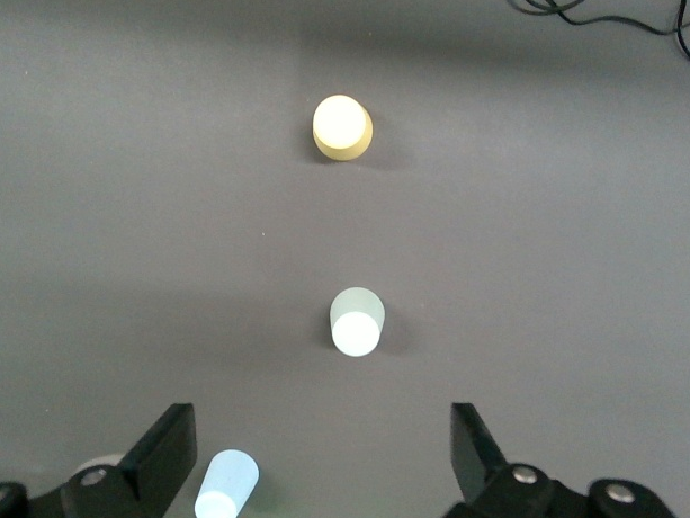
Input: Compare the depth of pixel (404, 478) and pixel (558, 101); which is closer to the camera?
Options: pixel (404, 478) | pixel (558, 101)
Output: pixel (558, 101)
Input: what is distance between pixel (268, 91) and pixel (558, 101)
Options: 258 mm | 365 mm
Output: 365 mm
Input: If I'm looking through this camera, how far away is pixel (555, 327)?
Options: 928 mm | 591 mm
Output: 591 mm
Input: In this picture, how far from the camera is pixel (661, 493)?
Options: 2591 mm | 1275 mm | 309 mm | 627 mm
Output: 627 mm
